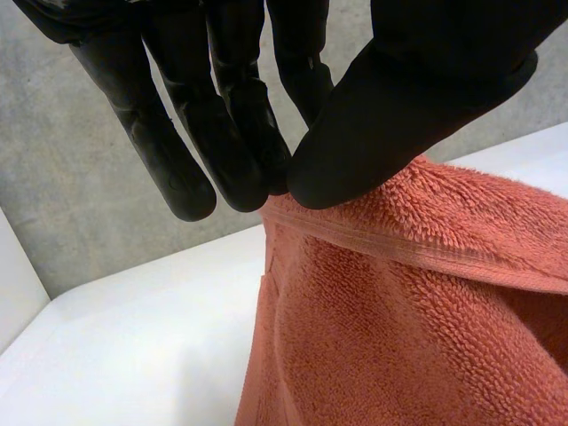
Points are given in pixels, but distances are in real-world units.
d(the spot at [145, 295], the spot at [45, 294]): 24.0 centimeters
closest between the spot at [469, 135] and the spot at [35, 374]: the spot at [35, 374]
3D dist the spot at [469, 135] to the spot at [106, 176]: 72.8 centimeters
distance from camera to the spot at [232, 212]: 66.5 centimeters
